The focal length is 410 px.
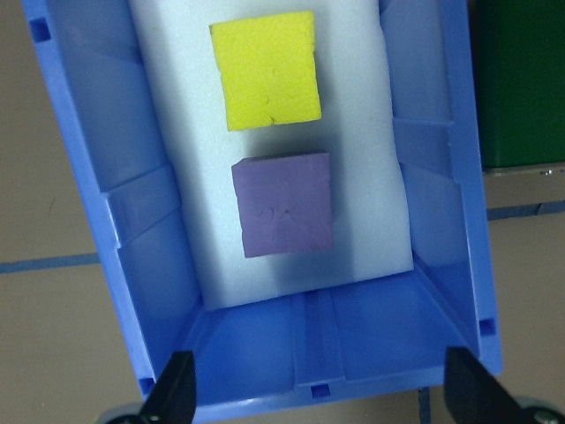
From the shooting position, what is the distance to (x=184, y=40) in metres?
0.273

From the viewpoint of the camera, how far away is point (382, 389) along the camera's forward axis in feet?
0.753

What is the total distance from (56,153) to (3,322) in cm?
16.2

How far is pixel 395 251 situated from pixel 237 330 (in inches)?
5.14

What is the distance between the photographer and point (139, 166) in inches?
9.87

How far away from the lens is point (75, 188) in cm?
32.5

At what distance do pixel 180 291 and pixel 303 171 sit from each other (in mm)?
121

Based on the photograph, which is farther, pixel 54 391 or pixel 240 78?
pixel 54 391

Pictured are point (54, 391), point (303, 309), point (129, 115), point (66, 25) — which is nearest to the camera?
point (66, 25)

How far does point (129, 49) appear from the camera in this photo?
26.1 centimetres

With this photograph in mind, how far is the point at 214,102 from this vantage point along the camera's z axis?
28.4 cm

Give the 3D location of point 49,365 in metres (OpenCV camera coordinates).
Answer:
(-0.212, 0.137, 0.365)

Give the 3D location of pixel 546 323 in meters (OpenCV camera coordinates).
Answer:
(0.222, 0.095, 0.348)

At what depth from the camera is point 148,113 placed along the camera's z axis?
0.274m

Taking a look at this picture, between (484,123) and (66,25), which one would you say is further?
(484,123)

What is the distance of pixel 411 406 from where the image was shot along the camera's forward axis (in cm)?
37.0

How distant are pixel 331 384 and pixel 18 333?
29.0 centimetres

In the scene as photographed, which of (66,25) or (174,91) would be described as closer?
(66,25)

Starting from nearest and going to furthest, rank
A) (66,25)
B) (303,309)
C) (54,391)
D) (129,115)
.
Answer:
1. (66,25)
2. (129,115)
3. (303,309)
4. (54,391)

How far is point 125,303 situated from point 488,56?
9.94 inches

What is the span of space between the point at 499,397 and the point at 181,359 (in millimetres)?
94

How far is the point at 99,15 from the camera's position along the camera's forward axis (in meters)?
0.232

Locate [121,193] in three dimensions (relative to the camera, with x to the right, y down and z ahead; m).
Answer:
(-0.090, -0.010, 0.223)
